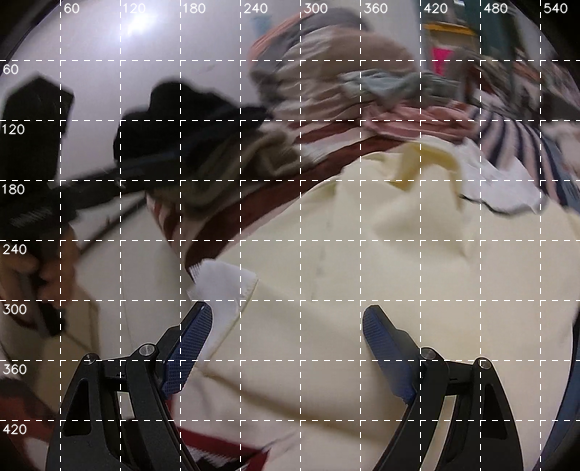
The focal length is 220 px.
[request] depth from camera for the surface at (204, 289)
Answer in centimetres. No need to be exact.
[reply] The range from the camera to the surface at (204, 289) is 22 cm.
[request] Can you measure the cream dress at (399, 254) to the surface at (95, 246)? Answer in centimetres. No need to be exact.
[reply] The Euclidean distance from the cream dress at (399, 254) to the surface at (95, 246) measures 230 cm.
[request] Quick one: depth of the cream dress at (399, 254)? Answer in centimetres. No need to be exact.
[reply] The camera is separated from the cream dress at (399, 254) by 18 cm.
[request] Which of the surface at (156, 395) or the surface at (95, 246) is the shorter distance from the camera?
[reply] For the surface at (156, 395) versus the surface at (95, 246), closer to the camera is the surface at (156, 395).
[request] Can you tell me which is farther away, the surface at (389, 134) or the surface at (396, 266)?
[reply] In this photo, of the surface at (389, 134) and the surface at (396, 266), the more distant one is the surface at (389, 134).
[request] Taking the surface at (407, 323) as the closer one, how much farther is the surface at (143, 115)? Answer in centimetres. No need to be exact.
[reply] In this image, the surface at (143, 115) is behind the surface at (407, 323) by roughly 10 cm.
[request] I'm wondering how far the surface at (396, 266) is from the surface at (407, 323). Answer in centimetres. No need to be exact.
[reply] The direct distance between the surface at (407, 323) and the surface at (396, 266) works out to 5 cm.
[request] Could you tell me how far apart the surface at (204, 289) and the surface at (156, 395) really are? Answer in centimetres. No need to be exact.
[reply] The direct distance between the surface at (204, 289) and the surface at (156, 395) works out to 18 cm.
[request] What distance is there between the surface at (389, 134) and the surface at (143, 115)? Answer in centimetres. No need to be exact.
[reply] The straight-line distance between the surface at (389, 134) and the surface at (143, 115) is 46 cm.
